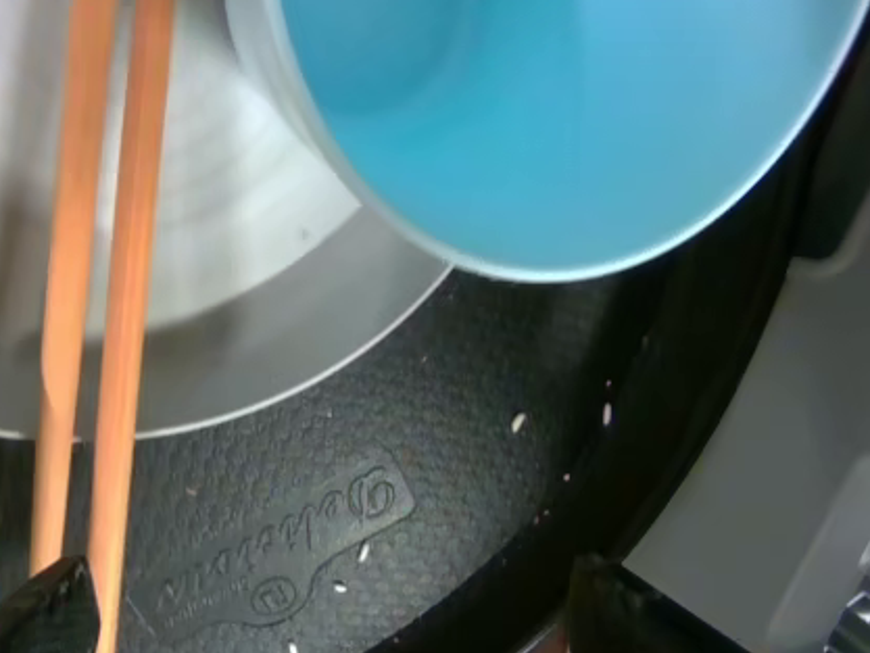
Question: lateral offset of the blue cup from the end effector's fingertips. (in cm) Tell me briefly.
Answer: Roughly 3.9 centimeters right for the blue cup.

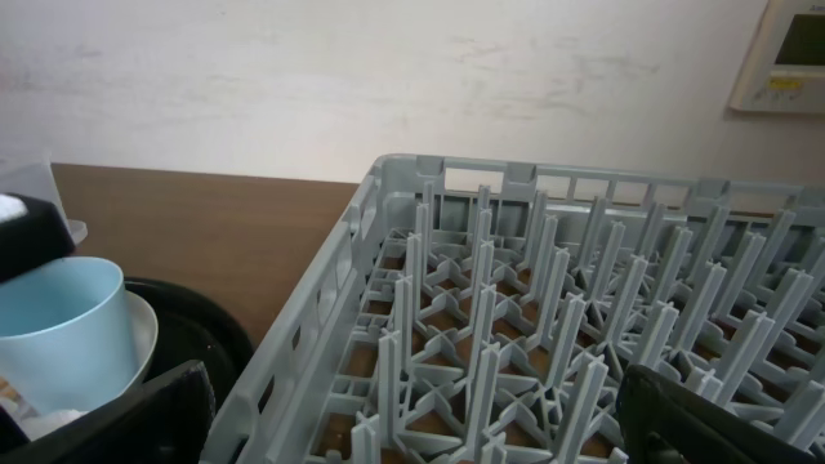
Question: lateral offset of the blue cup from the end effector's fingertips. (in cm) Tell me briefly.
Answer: Roughly 17.3 centimeters left for the blue cup.

